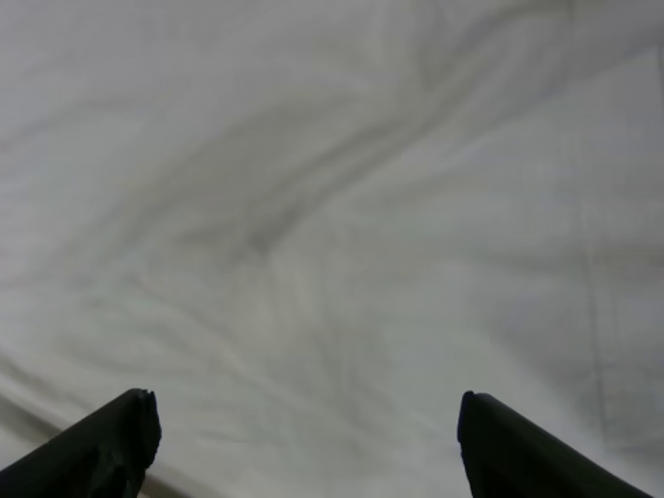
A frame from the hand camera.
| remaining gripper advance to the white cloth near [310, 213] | 10 centimeters |
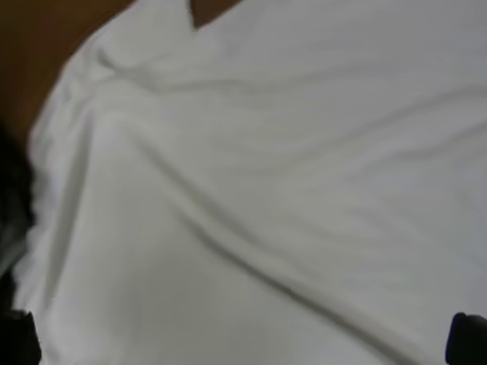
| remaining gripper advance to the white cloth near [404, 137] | 23 centimeters |
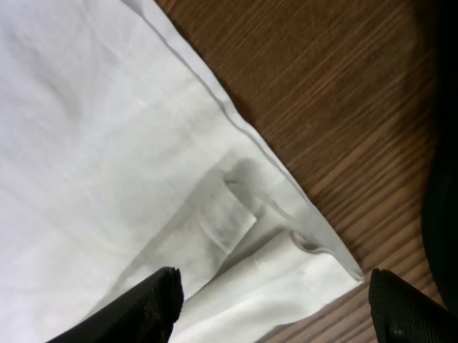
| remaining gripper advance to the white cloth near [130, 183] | 10 centimeters |
